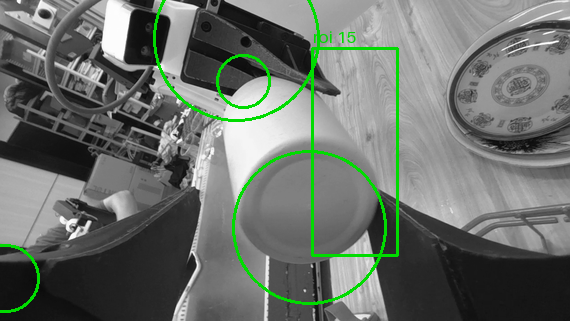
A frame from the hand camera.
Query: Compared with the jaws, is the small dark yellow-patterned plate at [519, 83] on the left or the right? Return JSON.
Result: {"result": "right"}
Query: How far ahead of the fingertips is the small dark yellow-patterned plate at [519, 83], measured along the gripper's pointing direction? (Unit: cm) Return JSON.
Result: {"result_cm": 21.3}
